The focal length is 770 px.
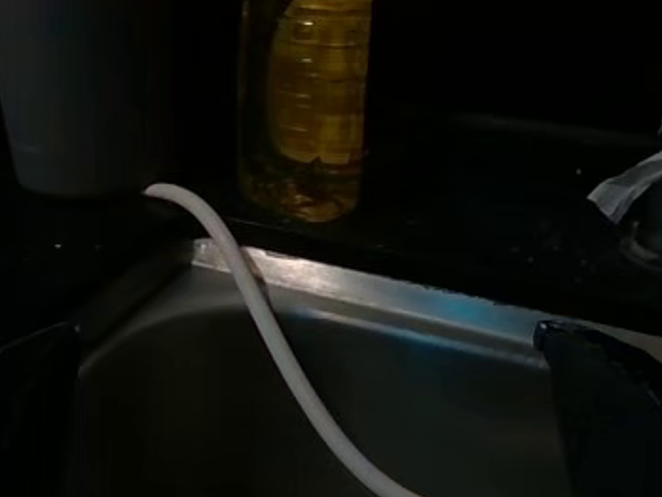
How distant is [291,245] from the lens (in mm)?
454

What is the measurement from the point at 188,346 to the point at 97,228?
90 millimetres

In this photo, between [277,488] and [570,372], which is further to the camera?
[277,488]

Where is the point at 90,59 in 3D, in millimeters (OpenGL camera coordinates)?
(-139, 109, -428)

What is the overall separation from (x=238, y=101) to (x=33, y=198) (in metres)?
0.144

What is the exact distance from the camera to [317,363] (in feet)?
1.435

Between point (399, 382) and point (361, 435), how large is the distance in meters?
0.043

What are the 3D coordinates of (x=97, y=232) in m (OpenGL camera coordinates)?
(-0.137, 0.010, -0.437)

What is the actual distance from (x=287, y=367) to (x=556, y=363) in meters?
0.317

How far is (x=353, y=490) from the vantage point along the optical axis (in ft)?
1.488

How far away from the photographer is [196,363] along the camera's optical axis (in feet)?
1.397

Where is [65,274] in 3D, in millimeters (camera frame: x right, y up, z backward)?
(-141, -13, -395)

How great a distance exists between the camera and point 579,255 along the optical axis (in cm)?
43.4

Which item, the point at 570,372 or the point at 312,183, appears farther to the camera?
the point at 312,183

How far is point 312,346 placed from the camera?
435 millimetres

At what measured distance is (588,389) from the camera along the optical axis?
9.8 centimetres

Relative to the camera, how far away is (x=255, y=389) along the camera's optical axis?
1.431ft

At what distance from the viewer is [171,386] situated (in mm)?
420

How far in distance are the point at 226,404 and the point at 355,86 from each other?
196mm

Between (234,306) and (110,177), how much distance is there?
0.115 metres
